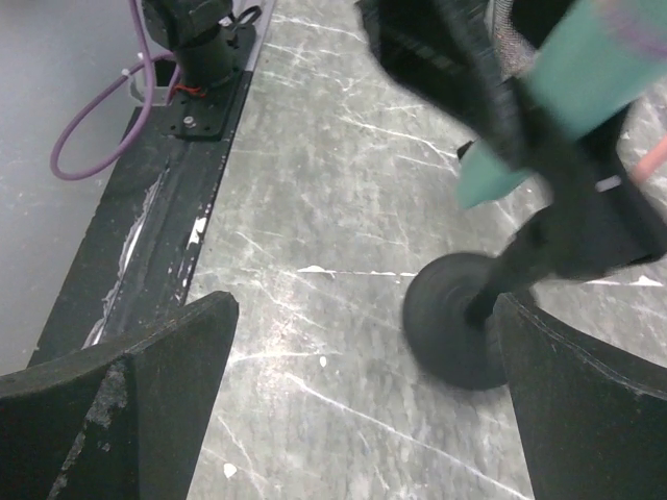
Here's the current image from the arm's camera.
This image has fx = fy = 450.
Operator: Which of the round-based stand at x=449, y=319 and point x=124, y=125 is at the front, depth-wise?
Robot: round-based stand at x=449, y=319
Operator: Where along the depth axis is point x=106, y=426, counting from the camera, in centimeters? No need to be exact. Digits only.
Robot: 9
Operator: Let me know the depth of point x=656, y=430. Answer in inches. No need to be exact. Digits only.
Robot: 2
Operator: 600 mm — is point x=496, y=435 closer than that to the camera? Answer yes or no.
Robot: Yes.
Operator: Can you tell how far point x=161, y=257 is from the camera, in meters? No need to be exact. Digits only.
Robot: 0.45
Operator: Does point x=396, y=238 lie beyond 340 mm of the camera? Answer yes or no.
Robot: Yes.
